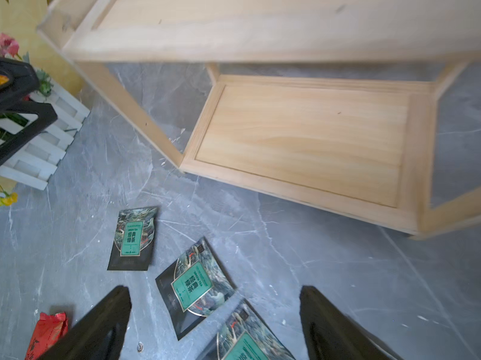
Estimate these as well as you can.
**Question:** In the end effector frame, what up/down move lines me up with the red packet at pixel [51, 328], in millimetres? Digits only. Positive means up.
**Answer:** -230

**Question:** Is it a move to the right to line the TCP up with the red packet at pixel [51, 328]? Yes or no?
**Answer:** no

